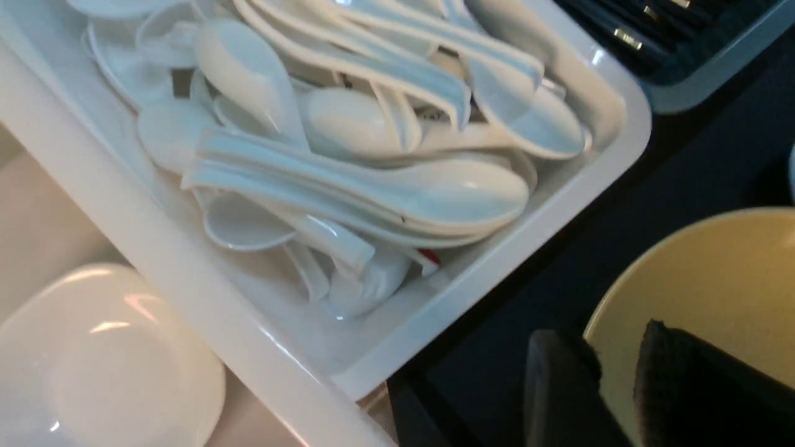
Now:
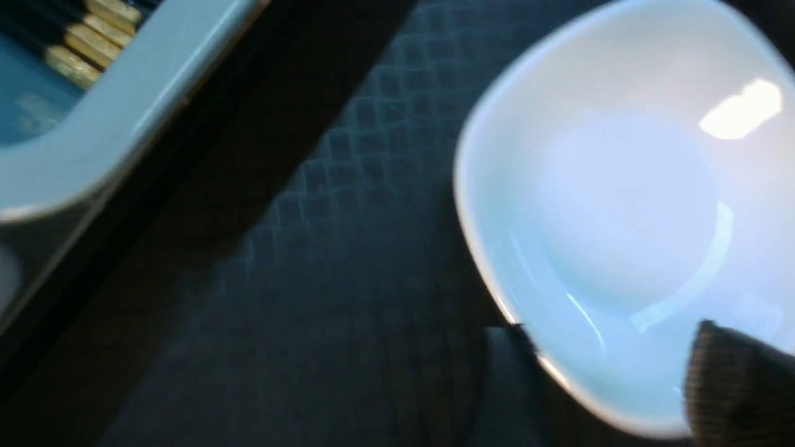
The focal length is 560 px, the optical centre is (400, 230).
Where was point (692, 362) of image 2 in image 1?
on the gripper
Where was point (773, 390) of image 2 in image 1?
on the gripper
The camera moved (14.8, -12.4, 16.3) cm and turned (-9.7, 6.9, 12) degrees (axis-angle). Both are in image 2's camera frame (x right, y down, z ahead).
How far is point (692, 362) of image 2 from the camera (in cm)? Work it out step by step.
Match in image 1: it moves with the camera, so can't triangulate
Estimated depth ≈ 11.0 cm
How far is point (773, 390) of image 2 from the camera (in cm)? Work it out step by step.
Match in image 1: it moves with the camera, so can't triangulate
Estimated depth ≈ 9.4 cm
